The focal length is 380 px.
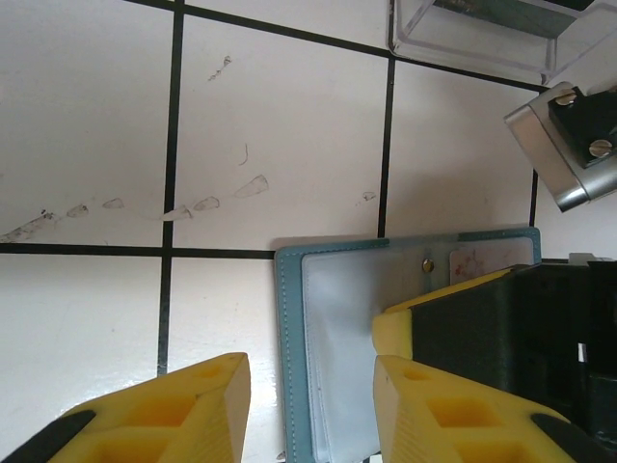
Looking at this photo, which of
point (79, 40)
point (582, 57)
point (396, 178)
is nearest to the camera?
point (79, 40)

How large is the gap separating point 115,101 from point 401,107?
5.12 inches

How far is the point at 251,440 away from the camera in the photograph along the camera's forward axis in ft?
0.57

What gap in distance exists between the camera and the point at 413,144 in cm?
19.4

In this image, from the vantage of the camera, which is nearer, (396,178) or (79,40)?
(79,40)

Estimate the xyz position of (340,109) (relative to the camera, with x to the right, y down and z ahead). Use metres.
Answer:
(0.016, -0.059, 0.180)

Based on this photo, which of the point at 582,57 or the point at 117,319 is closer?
the point at 117,319

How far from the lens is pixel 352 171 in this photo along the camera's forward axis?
0.18 m

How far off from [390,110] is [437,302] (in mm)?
100

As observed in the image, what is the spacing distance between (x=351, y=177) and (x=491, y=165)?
3.38 inches

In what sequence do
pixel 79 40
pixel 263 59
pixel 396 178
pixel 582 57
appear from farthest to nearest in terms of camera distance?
pixel 582 57 → pixel 396 178 → pixel 263 59 → pixel 79 40

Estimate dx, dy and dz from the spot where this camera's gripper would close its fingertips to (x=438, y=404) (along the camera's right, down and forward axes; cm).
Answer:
(2.3, -0.3, -2.5)

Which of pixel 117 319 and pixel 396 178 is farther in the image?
pixel 396 178

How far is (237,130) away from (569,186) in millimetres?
127

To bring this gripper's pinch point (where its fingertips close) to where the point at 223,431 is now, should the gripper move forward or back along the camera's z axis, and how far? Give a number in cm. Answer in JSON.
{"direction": "back", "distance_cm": 2.5}

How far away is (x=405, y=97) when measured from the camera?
0.626 ft

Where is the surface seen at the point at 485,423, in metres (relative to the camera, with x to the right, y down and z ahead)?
(0.032, 0.034, 0.067)

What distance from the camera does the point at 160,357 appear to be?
159 mm

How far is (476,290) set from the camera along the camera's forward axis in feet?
0.42

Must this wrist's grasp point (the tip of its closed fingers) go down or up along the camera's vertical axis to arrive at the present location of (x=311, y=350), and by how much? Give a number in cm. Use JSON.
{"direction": "down", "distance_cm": 2.1}

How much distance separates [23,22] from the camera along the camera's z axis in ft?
0.45

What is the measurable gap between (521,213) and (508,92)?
69 mm

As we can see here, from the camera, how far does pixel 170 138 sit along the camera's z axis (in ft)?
0.51

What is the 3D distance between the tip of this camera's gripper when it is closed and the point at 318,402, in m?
0.10

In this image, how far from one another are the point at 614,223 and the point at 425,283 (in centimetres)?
15.0

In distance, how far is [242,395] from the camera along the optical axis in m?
0.09

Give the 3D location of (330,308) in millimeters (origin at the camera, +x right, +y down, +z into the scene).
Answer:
(11, 35, 182)
